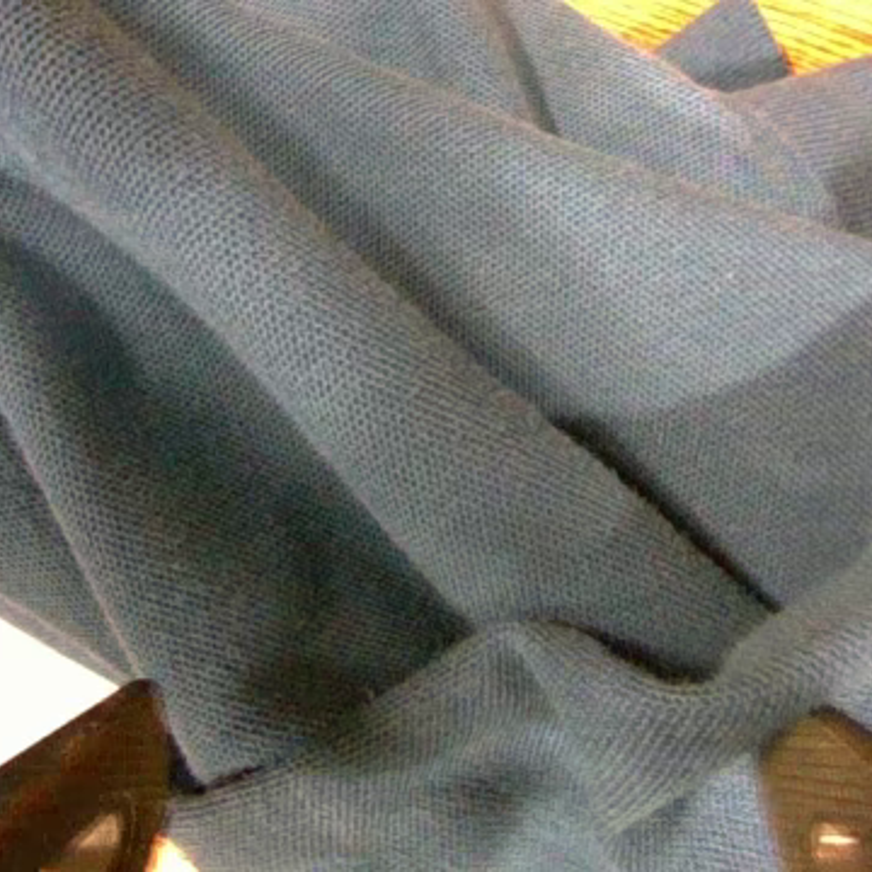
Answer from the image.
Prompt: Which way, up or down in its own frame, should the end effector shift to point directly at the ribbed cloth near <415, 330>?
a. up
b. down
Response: a.

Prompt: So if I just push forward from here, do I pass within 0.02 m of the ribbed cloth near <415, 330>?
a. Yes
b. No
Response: b.

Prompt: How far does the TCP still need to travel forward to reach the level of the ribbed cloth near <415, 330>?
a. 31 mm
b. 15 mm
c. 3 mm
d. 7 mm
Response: a.

